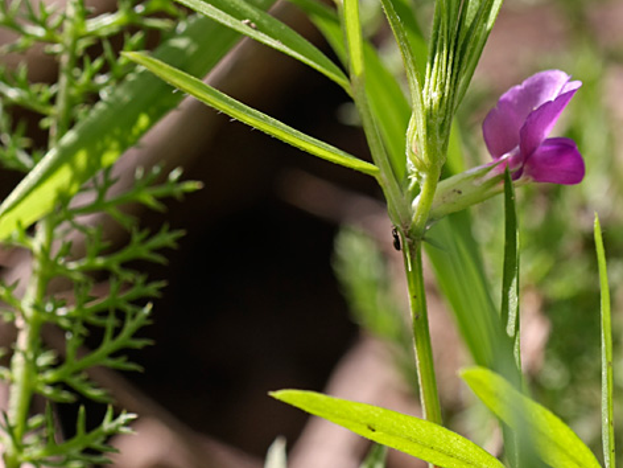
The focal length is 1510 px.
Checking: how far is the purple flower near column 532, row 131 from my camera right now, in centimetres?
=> Around 14.2 centimetres.
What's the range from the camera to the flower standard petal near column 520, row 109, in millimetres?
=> It's about 146 millimetres away.
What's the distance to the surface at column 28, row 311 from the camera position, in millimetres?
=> That's 170 millimetres.
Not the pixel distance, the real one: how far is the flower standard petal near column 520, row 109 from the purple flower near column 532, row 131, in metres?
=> approx 0.005 metres
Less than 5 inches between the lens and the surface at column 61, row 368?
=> No.
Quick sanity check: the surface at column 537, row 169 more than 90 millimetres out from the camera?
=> Yes.
